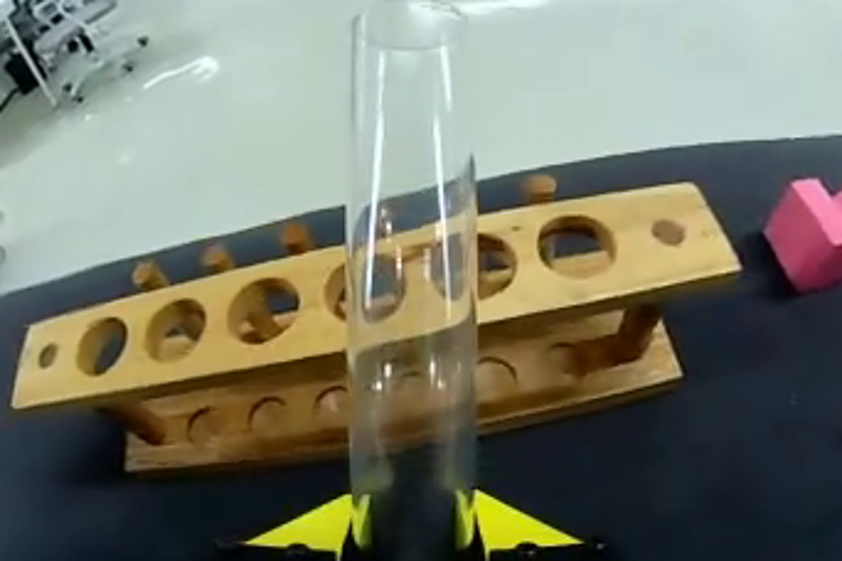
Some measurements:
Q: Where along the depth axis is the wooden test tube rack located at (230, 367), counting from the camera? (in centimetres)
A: 13.4
